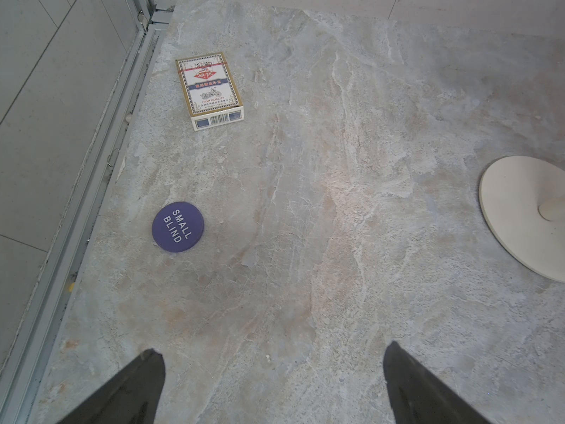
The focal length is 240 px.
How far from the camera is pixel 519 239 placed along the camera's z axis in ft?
0.804

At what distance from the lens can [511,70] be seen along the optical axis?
1.173ft

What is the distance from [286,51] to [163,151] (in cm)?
21.4

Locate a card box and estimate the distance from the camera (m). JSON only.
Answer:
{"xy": [209, 89], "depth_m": 0.271}

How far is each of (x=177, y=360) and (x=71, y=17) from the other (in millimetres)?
368

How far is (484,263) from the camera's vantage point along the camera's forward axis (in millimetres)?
234

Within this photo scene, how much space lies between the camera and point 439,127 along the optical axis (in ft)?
0.994

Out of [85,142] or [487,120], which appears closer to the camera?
[85,142]

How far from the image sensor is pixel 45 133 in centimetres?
24.4

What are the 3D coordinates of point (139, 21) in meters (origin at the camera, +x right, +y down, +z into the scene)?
(-0.223, -0.277, 0.374)

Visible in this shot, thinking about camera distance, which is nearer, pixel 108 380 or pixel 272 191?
pixel 108 380

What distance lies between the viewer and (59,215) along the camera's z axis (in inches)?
10.17

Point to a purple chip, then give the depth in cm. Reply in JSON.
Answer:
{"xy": [177, 227], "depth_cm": 21.8}

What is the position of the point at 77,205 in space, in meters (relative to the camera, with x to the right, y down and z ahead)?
(-0.235, -0.008, 0.265)

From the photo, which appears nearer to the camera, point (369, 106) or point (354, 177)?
point (354, 177)

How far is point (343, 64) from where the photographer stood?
0.335 m

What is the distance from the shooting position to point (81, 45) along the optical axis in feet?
0.943

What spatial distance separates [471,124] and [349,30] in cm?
21.2

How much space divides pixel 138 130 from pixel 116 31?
7.45 inches
